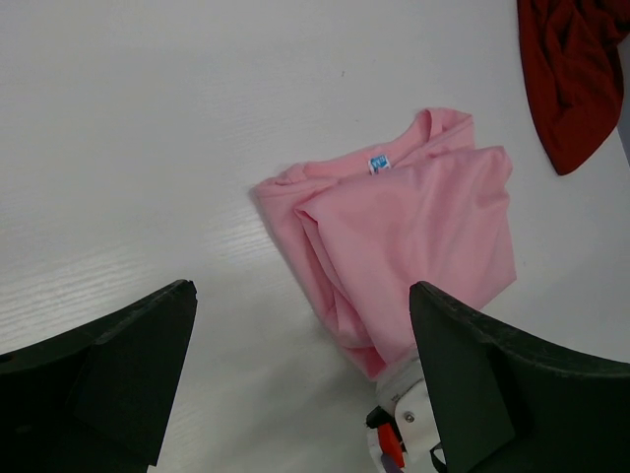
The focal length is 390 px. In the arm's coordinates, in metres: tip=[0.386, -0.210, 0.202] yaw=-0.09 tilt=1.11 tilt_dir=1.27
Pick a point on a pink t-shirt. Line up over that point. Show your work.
Pink t-shirt: pixel (359, 234)
Going straight down, the gripper lands at: (222, 299)
Offset right in the image ≈ 0.117 m
Offset up in the image ≈ 0.060 m
Image right, in the arm's axes = (cos(yaw), sin(yaw)) = (cos(-0.09), sin(-0.09)) = (0.996, -0.090)
Image up, in the arm's axes = (-sin(yaw), cos(yaw)) = (0.090, 0.996)
Move = offset right × image right + offset up × image up = 0.117 × (0.996, -0.090) + 0.060 × (0.090, 0.996) = (0.122, 0.049) m
New position = tip + move = (0.386, -0.210) + (0.122, 0.049) = (0.508, -0.161) m
Length of the move = √(0.122² + 0.049²) = 0.131 m
Lined up before the move (within 0.02 m)? 0.131 ≥ 0.02, so no
